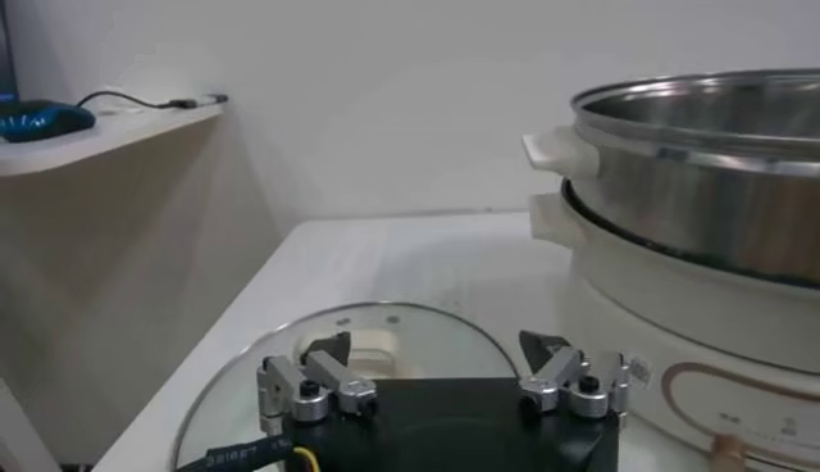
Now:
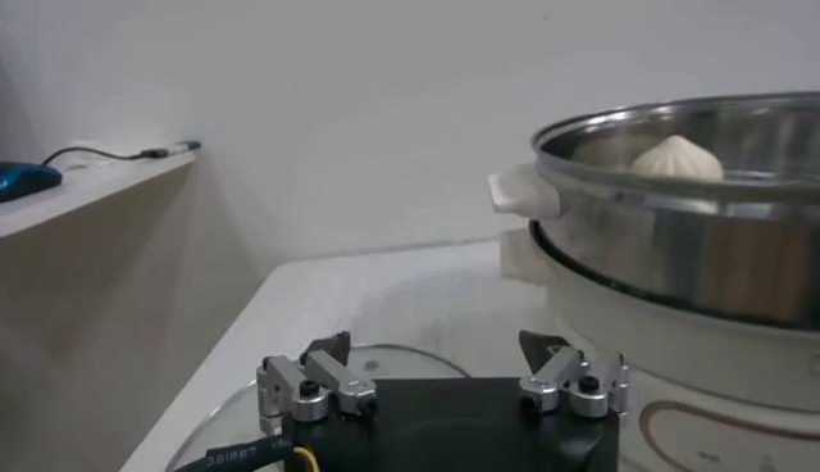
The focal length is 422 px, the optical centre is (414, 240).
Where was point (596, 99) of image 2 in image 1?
[631, 72]
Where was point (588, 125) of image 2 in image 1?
[629, 92]
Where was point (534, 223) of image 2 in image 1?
[567, 187]
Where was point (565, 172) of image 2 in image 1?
[606, 130]
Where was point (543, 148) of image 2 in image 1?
[584, 107]
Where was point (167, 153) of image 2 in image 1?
[195, 104]
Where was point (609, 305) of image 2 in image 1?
[640, 266]
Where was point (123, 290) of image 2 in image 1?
[146, 240]
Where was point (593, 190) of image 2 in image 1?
[637, 148]
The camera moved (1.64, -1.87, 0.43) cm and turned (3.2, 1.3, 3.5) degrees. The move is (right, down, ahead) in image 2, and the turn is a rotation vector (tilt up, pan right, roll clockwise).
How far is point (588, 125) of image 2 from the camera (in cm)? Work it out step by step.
In image 1: (629, 92)
Lens distortion: small
Corrected for the turn = (629, 92) rotated by (-3.2, -1.3, -3.5) degrees = (605, 107)
Shift in y = 107 - 125 = -18 px
Pixels from centre = 107 - 240 = -133 px
Depth = (focal length * move down - pixels from centre * move ahead) / shift = (422 * (-1.87) - (-133) * 0.43) / (-18) = (-789.14 - (-57.19)) / (-18) = -731.95 / (-18) = 40.7 cm
